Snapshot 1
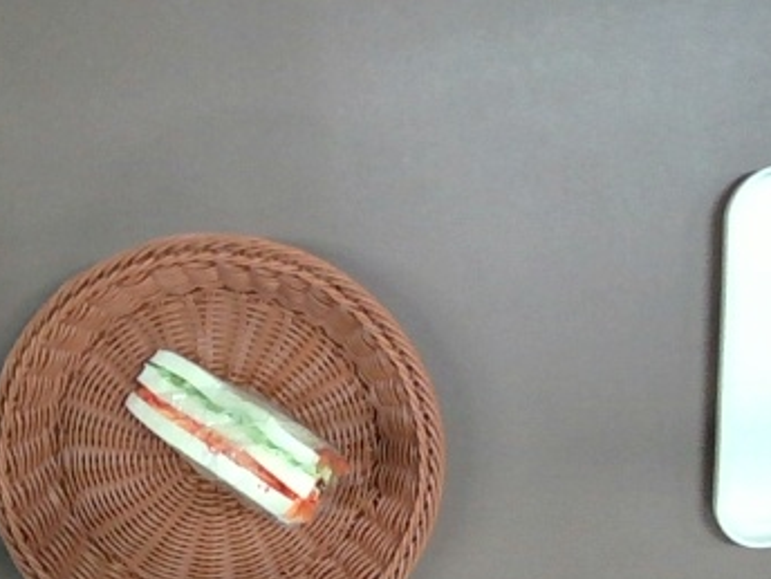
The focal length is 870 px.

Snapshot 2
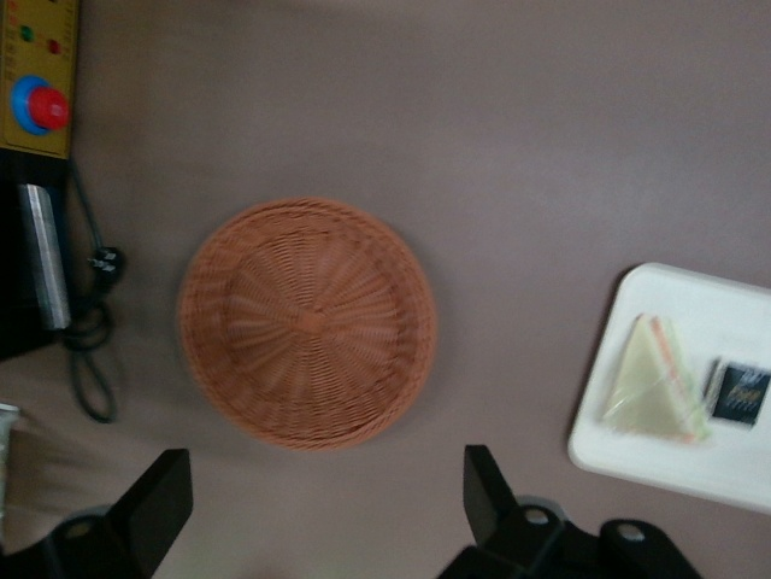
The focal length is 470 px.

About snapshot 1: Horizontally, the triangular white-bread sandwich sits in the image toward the left.
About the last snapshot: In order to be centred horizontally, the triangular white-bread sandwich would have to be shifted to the left.
